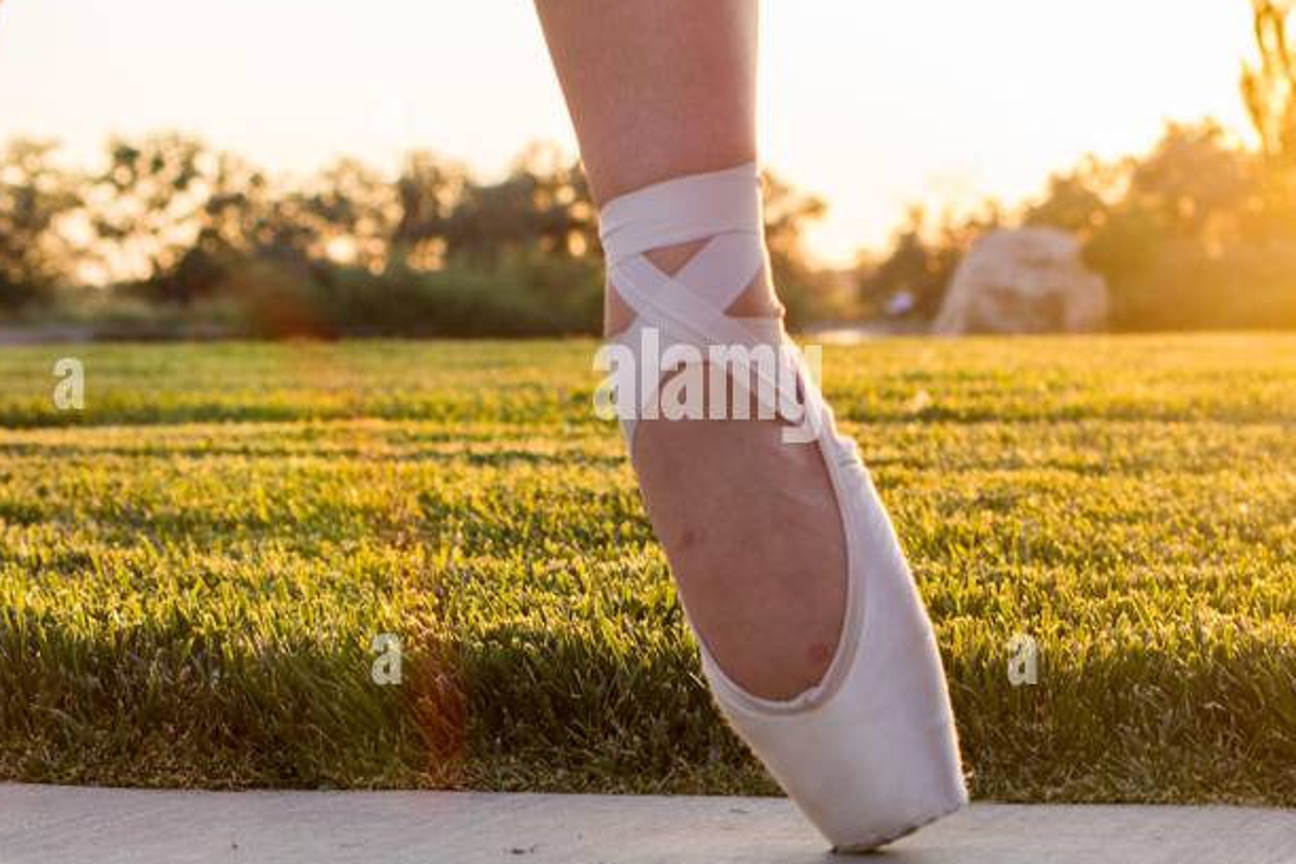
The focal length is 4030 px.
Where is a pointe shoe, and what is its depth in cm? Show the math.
Pixel: (884, 638)
Edge pixels: (670, 181), (907, 831)
Size in pixels = sqrt((907 - 670)^2 + (831 - 181)^2) = 692 px
True size: about 25.0 cm
Depth = focal length * true size / size in pixels = 4030 * 25.0 / 692 = 145.6 cm
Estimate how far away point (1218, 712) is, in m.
1.760
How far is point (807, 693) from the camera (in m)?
1.451
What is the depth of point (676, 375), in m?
1.450
